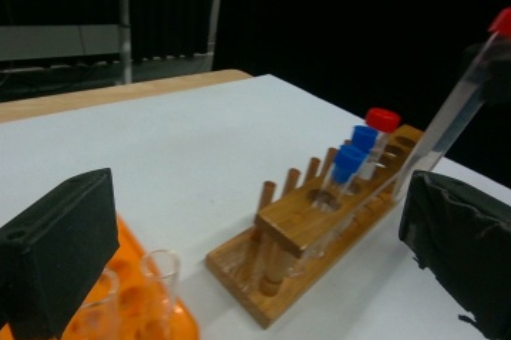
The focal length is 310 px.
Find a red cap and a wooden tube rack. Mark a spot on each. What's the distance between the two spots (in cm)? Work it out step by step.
Red cap: at (383, 118), depth ~ 21.0 cm
Wooden tube rack: at (265, 285), depth ~ 21.4 cm
Gap in the image plane ~ 14.0 cm
Depth gap = 21.4 - 21.0 = 0.4 cm
Total distance = sqrt(gap in the image plane**2 + depth gap**2) = sqrt(14.0**2 + 0.4**2) = 14.0 cm
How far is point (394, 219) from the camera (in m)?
0.334
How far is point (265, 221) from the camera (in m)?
0.178
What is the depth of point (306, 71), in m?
1.181
